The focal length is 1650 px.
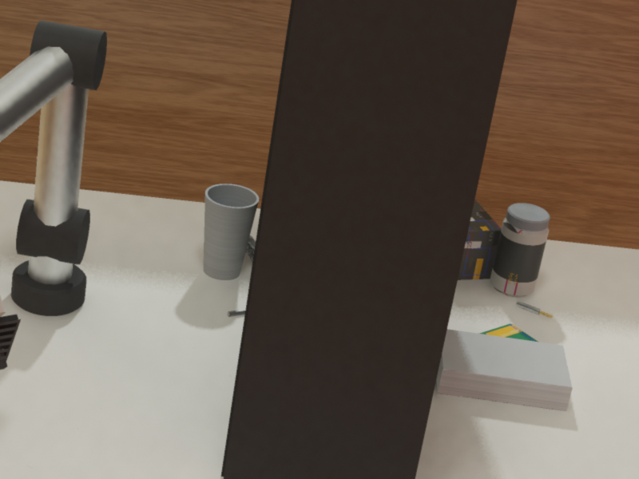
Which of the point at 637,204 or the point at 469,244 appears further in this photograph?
the point at 637,204

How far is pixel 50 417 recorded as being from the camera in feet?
5.794

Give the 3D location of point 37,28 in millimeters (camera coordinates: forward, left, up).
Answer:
(1819, 311, 233)

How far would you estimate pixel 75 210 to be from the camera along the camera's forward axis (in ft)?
6.311

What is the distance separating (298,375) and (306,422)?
0.055m

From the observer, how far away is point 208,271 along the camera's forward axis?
2094 mm

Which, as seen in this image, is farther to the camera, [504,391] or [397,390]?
[504,391]

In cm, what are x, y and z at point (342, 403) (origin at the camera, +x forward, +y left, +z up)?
(165.5, -2.3, -16.4)

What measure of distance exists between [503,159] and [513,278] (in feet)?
1.477

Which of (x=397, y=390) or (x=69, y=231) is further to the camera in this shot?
(x=69, y=231)

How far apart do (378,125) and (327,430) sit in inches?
13.29

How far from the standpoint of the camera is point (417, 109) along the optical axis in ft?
4.950

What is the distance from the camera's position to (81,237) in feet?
6.315

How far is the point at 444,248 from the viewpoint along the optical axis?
1568 millimetres

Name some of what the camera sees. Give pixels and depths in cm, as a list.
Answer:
- box (504, 370): 193.0 cm
- jar (520, 250): 213.4 cm

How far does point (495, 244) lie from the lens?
218.2cm

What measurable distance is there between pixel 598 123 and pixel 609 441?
0.779 m

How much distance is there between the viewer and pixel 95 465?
1.702 m
